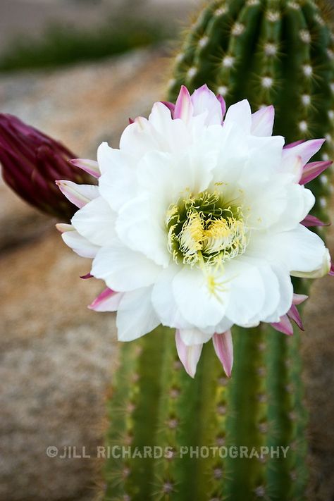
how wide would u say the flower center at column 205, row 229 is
0.048 metres
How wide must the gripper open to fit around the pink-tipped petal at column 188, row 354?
0.015 metres
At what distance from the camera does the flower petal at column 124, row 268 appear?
0.450 metres
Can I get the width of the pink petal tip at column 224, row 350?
0.010 metres
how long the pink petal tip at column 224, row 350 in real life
0.025 metres
